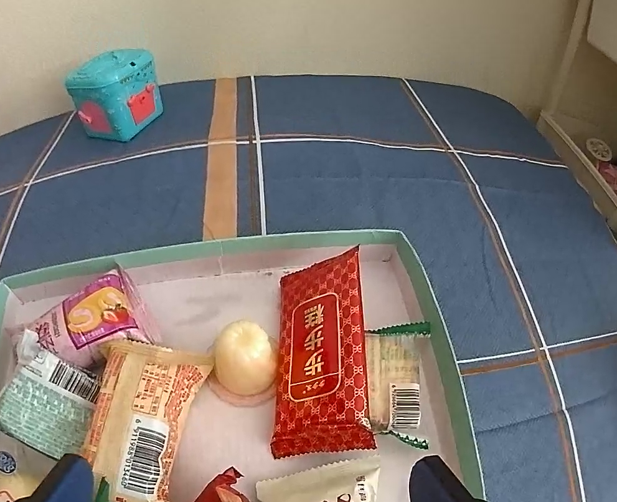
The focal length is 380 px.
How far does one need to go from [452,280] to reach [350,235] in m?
0.086

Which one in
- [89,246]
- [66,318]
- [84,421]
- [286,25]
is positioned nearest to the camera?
[84,421]

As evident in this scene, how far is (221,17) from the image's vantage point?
39.6cm

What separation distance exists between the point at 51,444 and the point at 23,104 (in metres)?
0.476

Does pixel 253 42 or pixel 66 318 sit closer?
pixel 66 318

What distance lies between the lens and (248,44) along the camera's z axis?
43.1 cm

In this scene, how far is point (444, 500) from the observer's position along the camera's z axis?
0.076 meters

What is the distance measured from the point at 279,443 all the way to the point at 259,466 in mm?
17

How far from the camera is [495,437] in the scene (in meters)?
0.199

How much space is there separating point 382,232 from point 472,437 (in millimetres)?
140

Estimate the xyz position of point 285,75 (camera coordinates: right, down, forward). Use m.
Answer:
(-0.021, -0.232, 0.467)

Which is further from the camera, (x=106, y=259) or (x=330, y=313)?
(x=106, y=259)

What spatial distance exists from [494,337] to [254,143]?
10.34 inches

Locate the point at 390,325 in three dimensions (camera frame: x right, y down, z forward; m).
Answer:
(0.053, 0.046, 0.242)

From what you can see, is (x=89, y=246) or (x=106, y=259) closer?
(x=106, y=259)

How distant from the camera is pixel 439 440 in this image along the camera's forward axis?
193 millimetres

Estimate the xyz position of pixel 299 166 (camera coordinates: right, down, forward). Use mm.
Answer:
(-7, -75, 335)

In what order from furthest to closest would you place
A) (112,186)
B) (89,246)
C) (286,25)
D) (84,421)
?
(286,25) → (112,186) → (89,246) → (84,421)

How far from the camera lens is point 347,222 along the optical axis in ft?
0.970

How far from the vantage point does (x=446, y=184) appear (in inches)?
13.38

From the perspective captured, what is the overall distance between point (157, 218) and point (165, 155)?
0.086 meters

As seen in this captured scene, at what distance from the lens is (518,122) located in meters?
0.468

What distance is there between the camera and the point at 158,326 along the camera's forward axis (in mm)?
227
